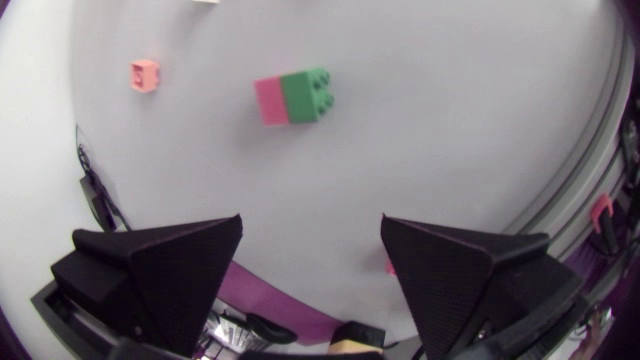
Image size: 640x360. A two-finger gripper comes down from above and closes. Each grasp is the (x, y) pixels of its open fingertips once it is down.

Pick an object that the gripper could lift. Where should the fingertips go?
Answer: [[143, 47], [158, 99]]

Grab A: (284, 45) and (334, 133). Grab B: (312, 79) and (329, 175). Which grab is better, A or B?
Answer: A

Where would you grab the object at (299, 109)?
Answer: [[294, 55], [308, 128]]

